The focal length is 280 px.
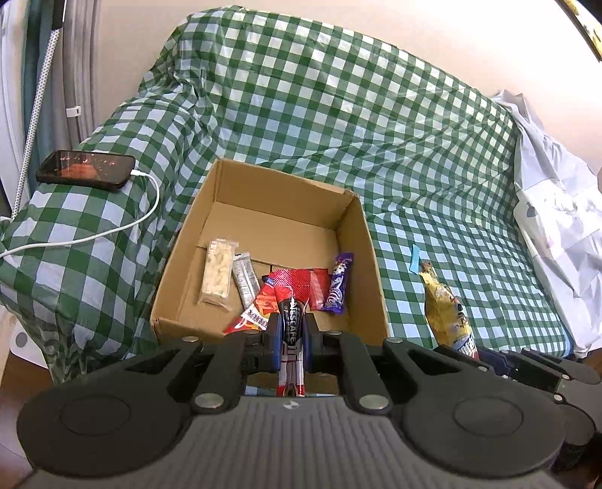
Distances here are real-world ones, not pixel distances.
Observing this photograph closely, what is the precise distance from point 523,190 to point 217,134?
112.8 cm

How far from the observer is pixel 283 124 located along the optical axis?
72.3 centimetres

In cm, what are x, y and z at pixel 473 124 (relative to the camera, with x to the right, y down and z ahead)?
(62.8, -44.4, 75.2)

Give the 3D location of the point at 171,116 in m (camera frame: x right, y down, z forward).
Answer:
(-0.273, -0.305, 0.537)

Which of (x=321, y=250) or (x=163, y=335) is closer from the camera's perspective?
(x=163, y=335)

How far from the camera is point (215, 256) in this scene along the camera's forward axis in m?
0.429

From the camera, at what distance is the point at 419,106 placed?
2.356 feet

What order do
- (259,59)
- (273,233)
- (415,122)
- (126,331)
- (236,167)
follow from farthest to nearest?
(415,122) → (259,59) → (273,233) → (236,167) → (126,331)

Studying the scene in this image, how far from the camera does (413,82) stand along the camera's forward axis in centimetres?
67.9

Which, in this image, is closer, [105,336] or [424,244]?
[105,336]

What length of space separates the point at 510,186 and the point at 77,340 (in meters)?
1.388

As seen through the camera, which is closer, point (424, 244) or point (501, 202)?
point (424, 244)

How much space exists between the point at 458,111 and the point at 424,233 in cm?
45.2

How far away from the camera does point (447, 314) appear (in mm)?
198

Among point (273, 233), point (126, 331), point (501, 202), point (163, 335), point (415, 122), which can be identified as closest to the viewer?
point (163, 335)

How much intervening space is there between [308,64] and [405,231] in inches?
20.95

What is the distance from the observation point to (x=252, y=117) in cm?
70.3

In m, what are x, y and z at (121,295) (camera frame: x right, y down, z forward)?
(-0.232, 0.059, 0.324)

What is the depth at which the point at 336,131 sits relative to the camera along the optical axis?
742mm

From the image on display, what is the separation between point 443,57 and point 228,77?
29.98 inches

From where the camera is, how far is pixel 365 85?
681 mm

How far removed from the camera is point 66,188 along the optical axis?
289 millimetres

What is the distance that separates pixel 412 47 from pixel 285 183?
2.404ft
